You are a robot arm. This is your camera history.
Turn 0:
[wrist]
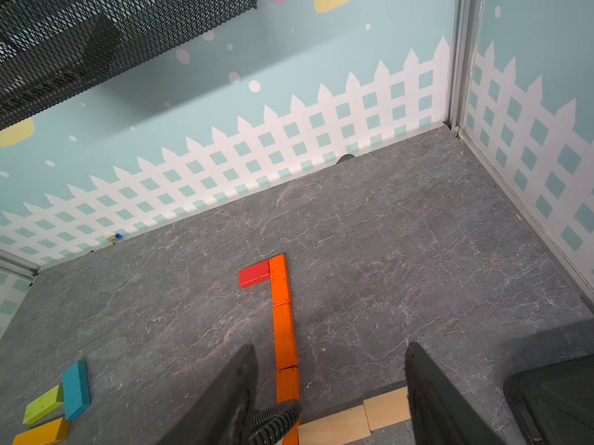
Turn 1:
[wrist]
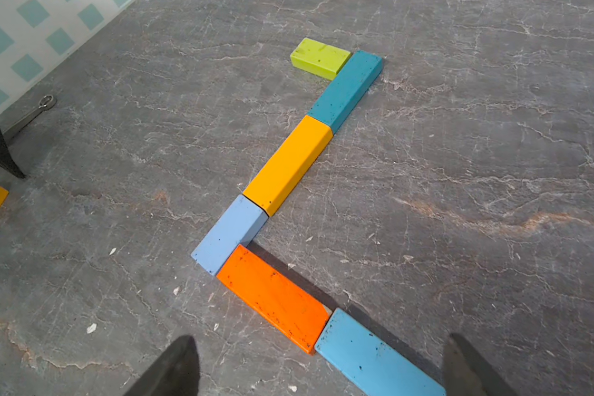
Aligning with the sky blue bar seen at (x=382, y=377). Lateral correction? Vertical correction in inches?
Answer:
1.4 right / 4.5 down
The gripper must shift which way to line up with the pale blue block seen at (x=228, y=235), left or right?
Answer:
left
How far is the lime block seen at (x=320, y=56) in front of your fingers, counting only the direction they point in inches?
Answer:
12.3
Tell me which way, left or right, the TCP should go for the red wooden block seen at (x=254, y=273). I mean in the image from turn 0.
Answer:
left
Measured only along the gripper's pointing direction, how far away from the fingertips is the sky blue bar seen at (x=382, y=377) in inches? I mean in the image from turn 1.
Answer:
3.0
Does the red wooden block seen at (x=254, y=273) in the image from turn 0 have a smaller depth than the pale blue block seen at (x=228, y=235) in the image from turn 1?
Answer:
no
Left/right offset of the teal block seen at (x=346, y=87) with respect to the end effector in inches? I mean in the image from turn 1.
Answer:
0.8 right
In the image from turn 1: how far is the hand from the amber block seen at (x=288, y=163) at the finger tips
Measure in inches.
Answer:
8.6
